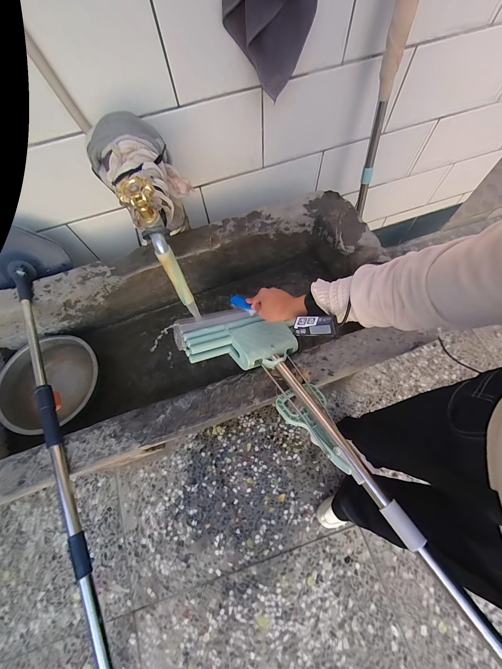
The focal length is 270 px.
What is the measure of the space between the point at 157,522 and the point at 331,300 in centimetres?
113.6

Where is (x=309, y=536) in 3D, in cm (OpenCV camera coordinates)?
(22.6, 77.8, 102.5)

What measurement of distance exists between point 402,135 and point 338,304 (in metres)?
0.803

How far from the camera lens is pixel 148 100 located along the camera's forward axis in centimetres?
56.0

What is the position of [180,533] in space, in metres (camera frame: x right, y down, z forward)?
(-0.278, 0.783, 1.050)

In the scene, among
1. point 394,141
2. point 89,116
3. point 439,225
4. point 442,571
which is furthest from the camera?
point 439,225

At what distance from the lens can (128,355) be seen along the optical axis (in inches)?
30.31

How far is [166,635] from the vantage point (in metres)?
0.934

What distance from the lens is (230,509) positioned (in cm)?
107.4

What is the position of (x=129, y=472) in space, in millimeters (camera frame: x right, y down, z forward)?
(-519, 590, 1137)

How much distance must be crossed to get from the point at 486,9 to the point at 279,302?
92.2 centimetres

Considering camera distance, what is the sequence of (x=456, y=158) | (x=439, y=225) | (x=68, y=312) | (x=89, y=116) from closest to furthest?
(x=89, y=116) → (x=68, y=312) → (x=456, y=158) → (x=439, y=225)

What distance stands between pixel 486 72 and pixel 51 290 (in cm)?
131.5

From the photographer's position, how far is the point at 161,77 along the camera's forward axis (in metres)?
0.539

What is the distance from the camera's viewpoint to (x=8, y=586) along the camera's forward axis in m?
1.007

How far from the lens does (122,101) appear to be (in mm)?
546

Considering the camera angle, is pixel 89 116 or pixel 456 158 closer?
pixel 89 116

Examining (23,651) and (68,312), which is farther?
(23,651)

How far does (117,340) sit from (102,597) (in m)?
0.971

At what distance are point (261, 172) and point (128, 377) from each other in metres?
0.713

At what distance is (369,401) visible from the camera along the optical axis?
119.7cm

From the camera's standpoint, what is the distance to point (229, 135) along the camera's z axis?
0.677m

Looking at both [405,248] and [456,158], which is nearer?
[456,158]
